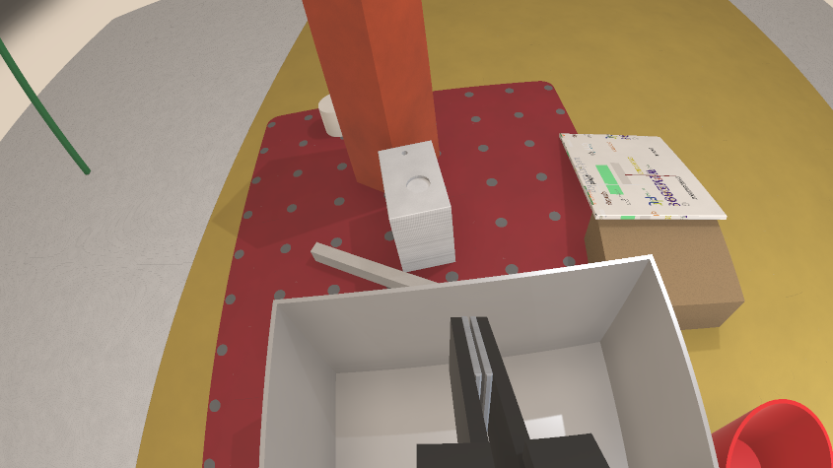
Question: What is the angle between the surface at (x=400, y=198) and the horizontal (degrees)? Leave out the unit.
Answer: 0

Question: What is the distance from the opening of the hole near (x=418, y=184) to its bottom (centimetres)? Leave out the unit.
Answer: 0.3

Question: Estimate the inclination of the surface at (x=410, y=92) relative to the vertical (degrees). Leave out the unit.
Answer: 0

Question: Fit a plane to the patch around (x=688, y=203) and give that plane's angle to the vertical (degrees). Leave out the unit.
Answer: 72

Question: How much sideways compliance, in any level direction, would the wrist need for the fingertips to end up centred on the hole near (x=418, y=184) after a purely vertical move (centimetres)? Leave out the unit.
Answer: 17.6

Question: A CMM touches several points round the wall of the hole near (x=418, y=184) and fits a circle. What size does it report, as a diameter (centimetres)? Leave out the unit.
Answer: 1.9

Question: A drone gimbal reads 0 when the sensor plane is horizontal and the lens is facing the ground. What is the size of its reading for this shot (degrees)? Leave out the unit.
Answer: 37

